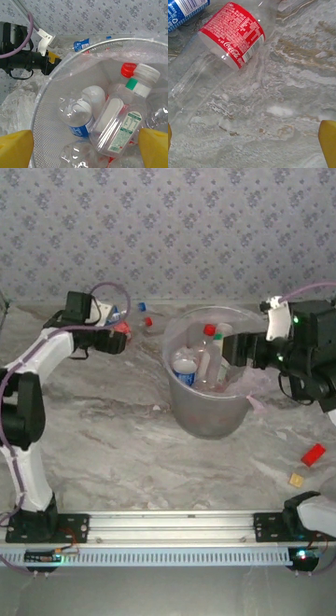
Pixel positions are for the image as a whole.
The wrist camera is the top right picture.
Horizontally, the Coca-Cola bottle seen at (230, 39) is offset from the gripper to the left.
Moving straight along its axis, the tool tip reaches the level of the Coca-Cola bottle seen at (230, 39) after 3 inches.
